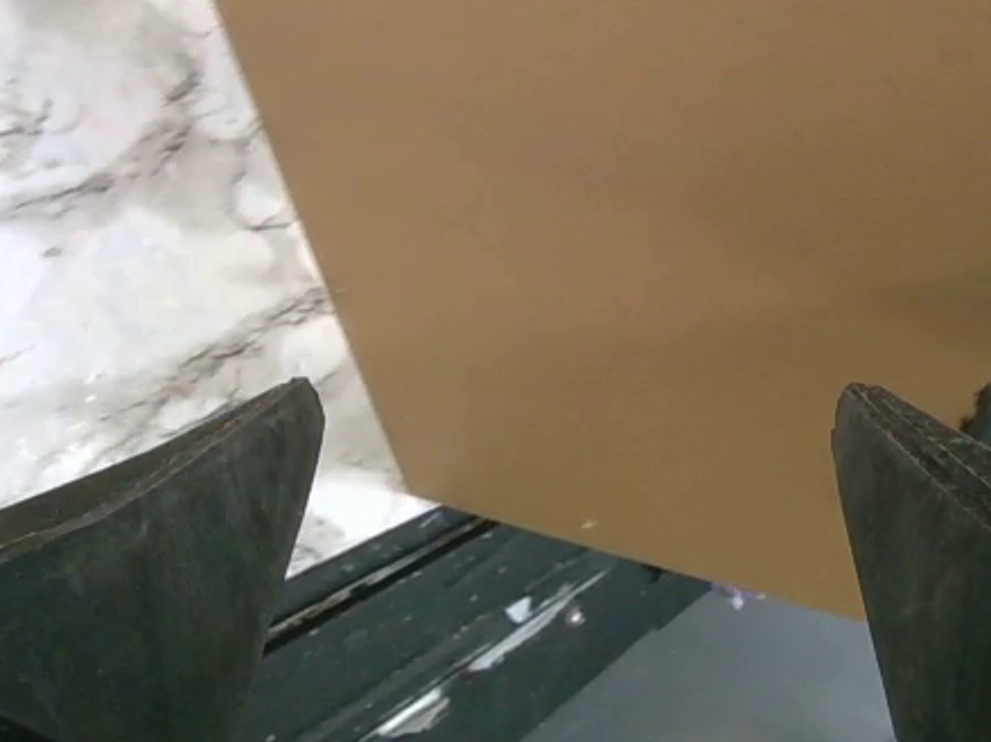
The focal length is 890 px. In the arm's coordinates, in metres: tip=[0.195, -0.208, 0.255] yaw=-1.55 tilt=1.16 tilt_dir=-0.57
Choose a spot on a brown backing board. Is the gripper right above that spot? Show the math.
Brown backing board: at (669, 64)
Spot straight below the gripper: (47, 348)
Offset right in the picture ≈ 0.067 m
Offset up in the picture ≈ 0.075 m
Picture right, in the arm's axes = (cos(yaw), sin(yaw)) = (cos(-1.55), sin(-1.55)) = (0.021, -1.000)
Picture up, in the arm's axes = (-sin(yaw), cos(yaw)) = (1.000, 0.021)
Move = offset right × picture right + offset up × picture up = 0.067 × (0.021, -1.000) + 0.075 × (1.000, 0.021) = (0.076, -0.065) m
New position = tip + move = (0.195, -0.208) + (0.076, -0.065) = (0.271, -0.273) m
Distance to move = √(0.076² + (-0.065)²) = 0.100 m
Lined up (within 0.02 m)? 0.100 ≥ 0.02, so no
